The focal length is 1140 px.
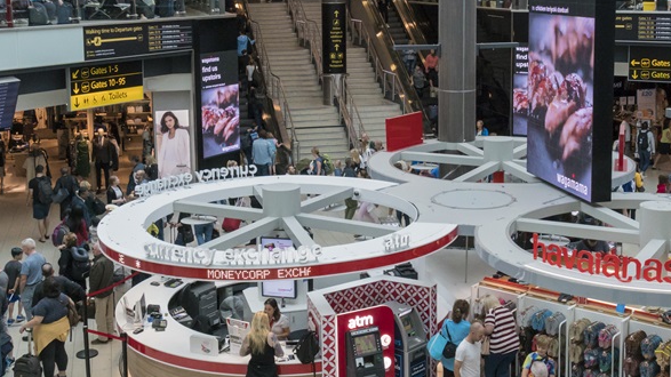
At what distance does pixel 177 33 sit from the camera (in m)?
22.0

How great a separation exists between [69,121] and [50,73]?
365 inches

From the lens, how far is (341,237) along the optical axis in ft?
64.4

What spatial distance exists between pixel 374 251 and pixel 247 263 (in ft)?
4.72

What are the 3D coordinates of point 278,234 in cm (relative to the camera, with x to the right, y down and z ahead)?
(-75, 61, 1513)

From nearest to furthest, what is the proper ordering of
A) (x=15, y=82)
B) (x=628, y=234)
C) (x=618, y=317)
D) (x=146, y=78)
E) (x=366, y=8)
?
(x=618, y=317), (x=628, y=234), (x=15, y=82), (x=146, y=78), (x=366, y=8)

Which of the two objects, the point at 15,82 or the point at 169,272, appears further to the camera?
the point at 15,82

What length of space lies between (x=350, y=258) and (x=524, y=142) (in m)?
8.33

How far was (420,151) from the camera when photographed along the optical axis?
64.8 ft

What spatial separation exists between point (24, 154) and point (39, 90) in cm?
877

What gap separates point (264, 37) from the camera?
29.9m

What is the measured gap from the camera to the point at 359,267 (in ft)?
39.0

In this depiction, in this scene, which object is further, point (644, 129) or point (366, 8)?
point (366, 8)

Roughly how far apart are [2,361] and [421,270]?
5.45m

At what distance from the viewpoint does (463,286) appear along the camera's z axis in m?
16.0

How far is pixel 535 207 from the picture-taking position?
14726 millimetres

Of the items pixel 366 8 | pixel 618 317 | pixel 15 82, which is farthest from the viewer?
pixel 366 8

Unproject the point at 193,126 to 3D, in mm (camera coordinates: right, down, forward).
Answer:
(-2817, -1238, 23018)

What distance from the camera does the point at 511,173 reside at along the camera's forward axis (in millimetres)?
17522

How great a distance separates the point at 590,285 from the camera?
1064 cm

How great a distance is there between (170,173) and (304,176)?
21.0ft

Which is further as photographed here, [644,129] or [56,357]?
[644,129]

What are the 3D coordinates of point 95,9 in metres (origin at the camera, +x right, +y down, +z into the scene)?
(-4.19, -3.13, 20.37)
